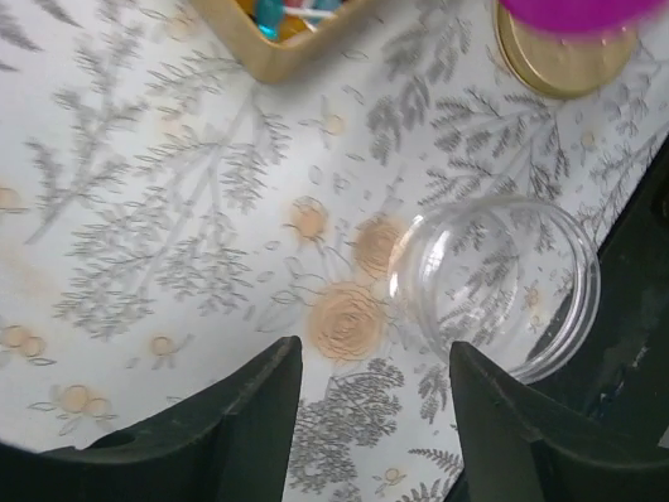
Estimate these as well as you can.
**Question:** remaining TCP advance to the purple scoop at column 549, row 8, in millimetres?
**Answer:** 11 millimetres.

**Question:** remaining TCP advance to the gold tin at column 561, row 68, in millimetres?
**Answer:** 175 millimetres.

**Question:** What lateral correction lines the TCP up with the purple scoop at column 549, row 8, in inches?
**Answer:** 1.2 inches right.

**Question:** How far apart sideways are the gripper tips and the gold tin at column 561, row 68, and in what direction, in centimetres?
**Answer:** 9.6 centimetres right.

